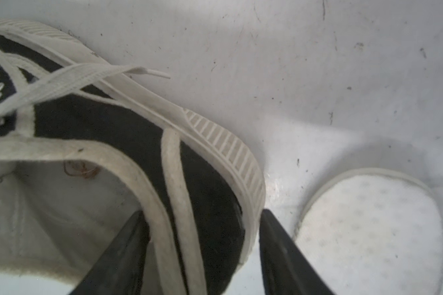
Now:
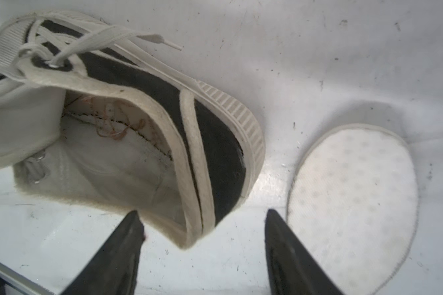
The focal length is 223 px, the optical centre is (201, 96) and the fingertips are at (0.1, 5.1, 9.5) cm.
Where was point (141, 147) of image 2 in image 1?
[118, 188]
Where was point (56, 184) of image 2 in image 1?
[5, 244]
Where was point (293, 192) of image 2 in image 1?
[297, 240]
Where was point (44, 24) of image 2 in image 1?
out of view
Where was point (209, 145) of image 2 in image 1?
[199, 208]
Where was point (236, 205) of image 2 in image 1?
[233, 275]
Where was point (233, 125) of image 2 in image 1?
[228, 173]
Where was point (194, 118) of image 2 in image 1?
[180, 175]
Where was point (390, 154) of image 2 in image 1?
[413, 204]
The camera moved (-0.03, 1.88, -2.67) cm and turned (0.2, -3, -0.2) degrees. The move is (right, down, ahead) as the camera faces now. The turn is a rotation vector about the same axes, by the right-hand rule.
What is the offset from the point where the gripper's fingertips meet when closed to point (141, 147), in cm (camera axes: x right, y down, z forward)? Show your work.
In image 1: (118, 188)
Lens distortion: small
Corrected for the turn = (118, 188) rotated by (-0.2, 3, 0.2) degrees = (131, 187)
Disparity in y = 187 - 147 = 40 px
Pixels from centre = 187 - 96 = 91 px
Depth = (focal length × move down - pixels from centre × move ahead) / disparity = (223 × 1.88 - 91 × (-2.67)) / 40 = (419.24 - (-242.97)) / 40 = 662.21 / 40 = 16.6 cm
Right of the camera ≈ -4.4 cm
Down from the camera ≈ 3.6 cm
From the fingertips = (right, down, depth) - fingertips = (-4.4, 3.6, 16.6) - (0.1, 5.1, 9.5) = (-4.5, -1.5, 7.1) cm
Between the fingers? no
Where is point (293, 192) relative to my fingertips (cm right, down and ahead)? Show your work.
In image 1: (297, 240)
Lens distortion: small
Corrected for the turn = (297, 240) rotated by (-0.2, 3, 0.2) degrees = (311, 245)
Disparity in y = 245 - 192 = 53 px
Pixels from centre = 245 - 96 = 149 px
Depth = (focal length × move down - pixels from centre × move ahead) / disparity = (223 × 1.88 - 149 × (-2.67)) / 53 = (419.24 - (-397.83)) / 53 = 817.07 / 53 = 15.4 cm
Right of the camera ≈ 6.4 cm
Down from the camera ≈ 6.2 cm
From the fingertips = (right, down, depth) - fingertips = (6.4, 6.2, 15.4) - (0.1, 5.1, 9.5) = (6.3, 1.1, 5.9) cm
Between the fingers? no
